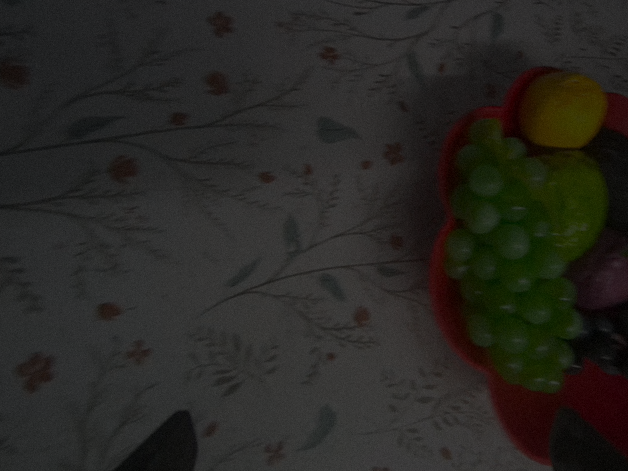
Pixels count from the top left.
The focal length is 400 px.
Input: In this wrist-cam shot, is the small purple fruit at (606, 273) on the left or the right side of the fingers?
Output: Right.
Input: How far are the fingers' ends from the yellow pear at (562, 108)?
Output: The gap is 23 centimetres.
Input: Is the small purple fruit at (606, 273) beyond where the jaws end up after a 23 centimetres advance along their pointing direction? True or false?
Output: false
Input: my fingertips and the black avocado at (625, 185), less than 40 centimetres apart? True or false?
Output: true
